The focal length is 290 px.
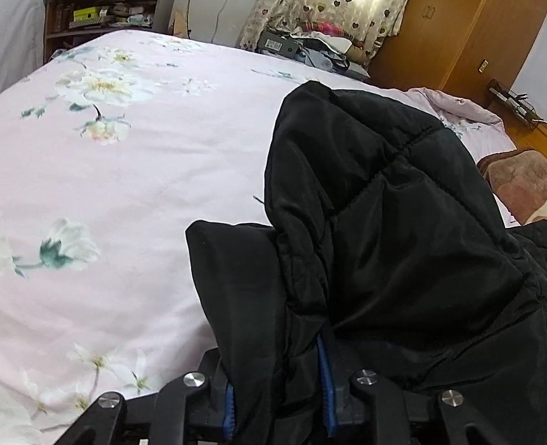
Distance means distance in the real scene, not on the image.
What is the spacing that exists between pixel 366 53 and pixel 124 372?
7.005 feet

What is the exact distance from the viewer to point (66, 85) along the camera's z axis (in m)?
0.392

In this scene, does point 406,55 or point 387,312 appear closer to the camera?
point 387,312

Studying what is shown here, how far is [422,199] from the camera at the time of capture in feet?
0.379

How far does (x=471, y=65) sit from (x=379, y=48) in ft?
2.526

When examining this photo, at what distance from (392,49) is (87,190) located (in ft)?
6.580

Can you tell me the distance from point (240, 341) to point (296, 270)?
0.035 metres

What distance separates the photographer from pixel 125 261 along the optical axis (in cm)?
23.7

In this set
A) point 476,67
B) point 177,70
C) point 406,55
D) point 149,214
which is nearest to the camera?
point 149,214

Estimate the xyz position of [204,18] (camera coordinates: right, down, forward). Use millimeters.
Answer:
(-450, -1346, 1511)

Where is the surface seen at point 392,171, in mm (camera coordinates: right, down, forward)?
(55, -24, 124)

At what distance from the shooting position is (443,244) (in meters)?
0.108

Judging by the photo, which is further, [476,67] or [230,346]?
[476,67]

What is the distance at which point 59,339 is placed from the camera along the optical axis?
16.6 centimetres

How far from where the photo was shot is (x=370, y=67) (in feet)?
5.962

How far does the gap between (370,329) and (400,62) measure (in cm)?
194.6

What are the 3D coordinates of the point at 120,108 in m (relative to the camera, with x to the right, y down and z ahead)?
(-0.250, -0.192, 0.402)

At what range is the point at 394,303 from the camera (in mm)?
108

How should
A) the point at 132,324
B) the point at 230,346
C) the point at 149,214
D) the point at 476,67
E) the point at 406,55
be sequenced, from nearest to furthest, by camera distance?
the point at 230,346, the point at 132,324, the point at 149,214, the point at 476,67, the point at 406,55

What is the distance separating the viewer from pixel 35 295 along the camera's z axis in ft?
0.578

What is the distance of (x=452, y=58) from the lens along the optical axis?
3.697 ft

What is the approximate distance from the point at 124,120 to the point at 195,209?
0.214 meters

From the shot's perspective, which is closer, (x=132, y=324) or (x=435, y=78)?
(x=132, y=324)
